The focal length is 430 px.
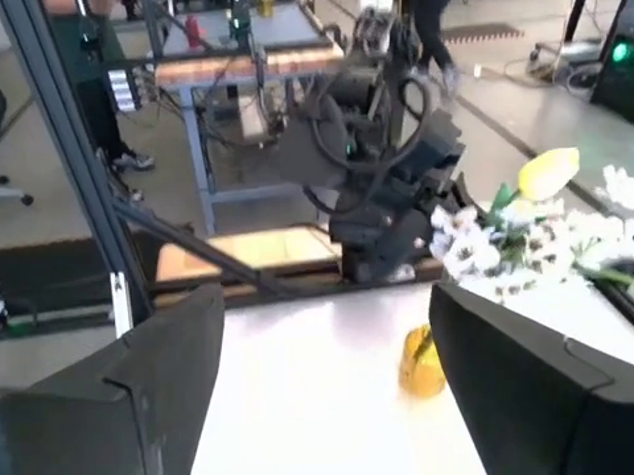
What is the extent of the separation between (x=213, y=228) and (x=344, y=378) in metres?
1.640

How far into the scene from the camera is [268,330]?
65.7 cm

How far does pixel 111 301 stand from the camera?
0.664 meters

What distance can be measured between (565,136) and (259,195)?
6.731 feet

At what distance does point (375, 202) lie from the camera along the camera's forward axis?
0.423 metres

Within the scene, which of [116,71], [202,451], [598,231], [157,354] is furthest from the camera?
[116,71]

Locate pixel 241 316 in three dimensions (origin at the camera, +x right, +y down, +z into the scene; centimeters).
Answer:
(-12.3, 12.6, 68.2)

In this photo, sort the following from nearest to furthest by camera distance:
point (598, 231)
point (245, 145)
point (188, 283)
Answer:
1. point (598, 231)
2. point (188, 283)
3. point (245, 145)

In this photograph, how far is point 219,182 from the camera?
2190mm

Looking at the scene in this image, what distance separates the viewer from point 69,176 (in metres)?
0.503

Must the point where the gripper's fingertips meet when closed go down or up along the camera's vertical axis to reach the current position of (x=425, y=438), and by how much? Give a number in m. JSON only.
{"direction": "down", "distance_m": 0.224}

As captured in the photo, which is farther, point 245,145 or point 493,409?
point 245,145

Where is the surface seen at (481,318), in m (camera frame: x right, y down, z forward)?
(0.032, 0.016, 0.086)

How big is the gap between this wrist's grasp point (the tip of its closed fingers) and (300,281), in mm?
616

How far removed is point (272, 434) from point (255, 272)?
0.824 ft

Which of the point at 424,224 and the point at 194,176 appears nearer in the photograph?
the point at 424,224

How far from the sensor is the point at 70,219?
7.489ft

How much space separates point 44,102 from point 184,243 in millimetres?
258

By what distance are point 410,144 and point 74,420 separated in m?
0.379

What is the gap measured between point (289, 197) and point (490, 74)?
8.007 feet

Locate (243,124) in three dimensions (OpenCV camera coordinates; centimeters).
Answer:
(-48.0, -73.5, 275.9)

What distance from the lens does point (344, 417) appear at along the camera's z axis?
549 mm

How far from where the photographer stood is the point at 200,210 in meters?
2.305

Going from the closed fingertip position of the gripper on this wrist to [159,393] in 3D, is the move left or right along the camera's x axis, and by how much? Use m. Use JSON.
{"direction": "left", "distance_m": 0.026}

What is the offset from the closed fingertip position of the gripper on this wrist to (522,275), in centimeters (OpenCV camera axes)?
(17.3, 1.4, 27.1)

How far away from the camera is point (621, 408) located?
0.188 feet

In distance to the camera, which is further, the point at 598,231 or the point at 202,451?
the point at 202,451
